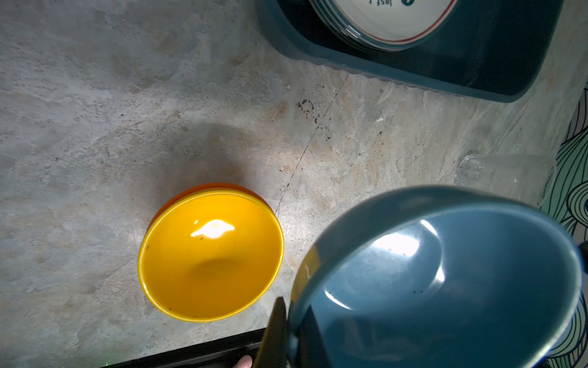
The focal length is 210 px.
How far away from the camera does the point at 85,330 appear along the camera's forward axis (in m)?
0.211

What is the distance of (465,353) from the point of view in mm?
108

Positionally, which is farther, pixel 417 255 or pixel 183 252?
pixel 183 252

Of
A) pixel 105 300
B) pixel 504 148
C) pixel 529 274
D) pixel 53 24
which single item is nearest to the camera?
pixel 529 274

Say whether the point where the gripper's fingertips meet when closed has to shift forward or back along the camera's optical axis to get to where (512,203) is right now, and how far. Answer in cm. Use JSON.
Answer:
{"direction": "back", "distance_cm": 2.7}

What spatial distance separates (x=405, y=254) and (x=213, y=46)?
0.711 ft

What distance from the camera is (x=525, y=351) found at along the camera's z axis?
0.099 m

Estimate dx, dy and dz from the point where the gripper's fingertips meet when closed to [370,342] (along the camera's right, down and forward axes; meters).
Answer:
(0.047, 0.031, 0.025)

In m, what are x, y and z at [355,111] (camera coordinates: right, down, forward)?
(0.082, -0.090, 0.256)

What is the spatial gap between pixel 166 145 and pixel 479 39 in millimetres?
423

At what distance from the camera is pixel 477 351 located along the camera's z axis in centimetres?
10.6

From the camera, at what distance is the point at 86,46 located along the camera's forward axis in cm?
15.8

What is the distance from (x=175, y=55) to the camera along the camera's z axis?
0.587ft

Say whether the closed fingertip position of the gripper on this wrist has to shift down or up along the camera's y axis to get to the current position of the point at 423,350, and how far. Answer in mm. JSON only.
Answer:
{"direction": "down", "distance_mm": 35}

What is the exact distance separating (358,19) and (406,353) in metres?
0.239

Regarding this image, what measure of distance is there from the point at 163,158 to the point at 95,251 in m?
0.105

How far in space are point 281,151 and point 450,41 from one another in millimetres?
270

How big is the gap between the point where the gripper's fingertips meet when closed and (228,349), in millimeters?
253

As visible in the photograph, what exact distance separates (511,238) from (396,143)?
231mm

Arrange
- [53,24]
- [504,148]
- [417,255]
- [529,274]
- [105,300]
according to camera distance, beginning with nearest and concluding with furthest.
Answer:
[529,274]
[417,255]
[53,24]
[105,300]
[504,148]

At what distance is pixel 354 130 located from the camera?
10.34 inches

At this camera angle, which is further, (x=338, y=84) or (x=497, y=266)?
(x=338, y=84)

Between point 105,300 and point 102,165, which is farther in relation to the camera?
point 105,300

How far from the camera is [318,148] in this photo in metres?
0.251

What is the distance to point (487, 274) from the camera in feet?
0.332

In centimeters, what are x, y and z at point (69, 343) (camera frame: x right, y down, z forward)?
(-22.4, 14.6, 20.9)

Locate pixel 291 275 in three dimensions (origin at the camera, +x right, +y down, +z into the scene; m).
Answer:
(0.003, 0.113, 0.288)
